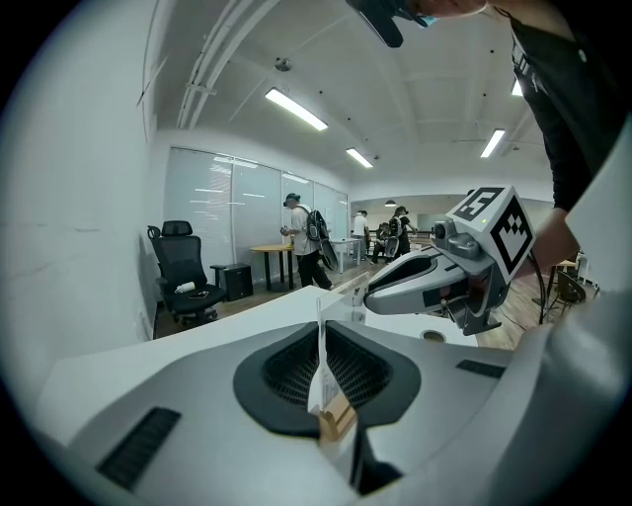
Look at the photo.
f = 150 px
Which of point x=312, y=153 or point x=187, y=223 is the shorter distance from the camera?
point x=187, y=223
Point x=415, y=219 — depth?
5.54 metres
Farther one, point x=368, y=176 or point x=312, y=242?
point x=368, y=176
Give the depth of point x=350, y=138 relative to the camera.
3.10 metres
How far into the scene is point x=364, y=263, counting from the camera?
4.08 metres
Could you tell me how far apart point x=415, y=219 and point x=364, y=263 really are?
3.55 metres
